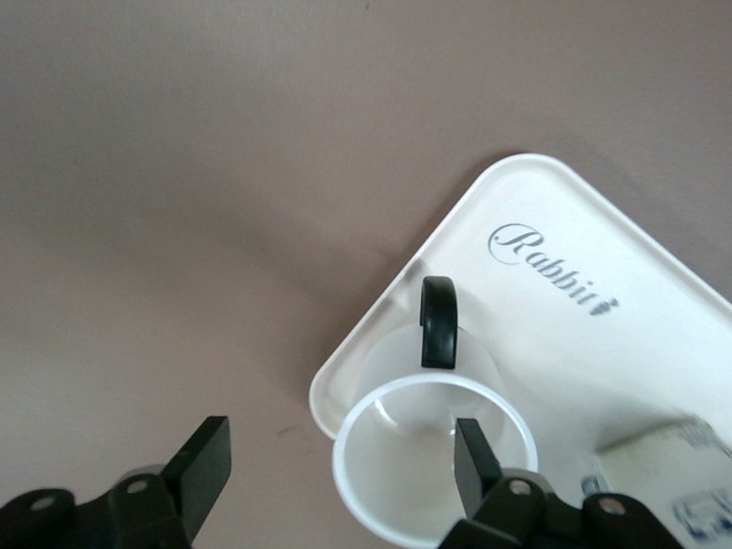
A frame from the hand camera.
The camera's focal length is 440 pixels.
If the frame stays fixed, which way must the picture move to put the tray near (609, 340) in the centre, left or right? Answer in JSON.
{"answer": "left"}
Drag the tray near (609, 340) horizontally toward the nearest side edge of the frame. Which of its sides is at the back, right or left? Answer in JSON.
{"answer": "left"}
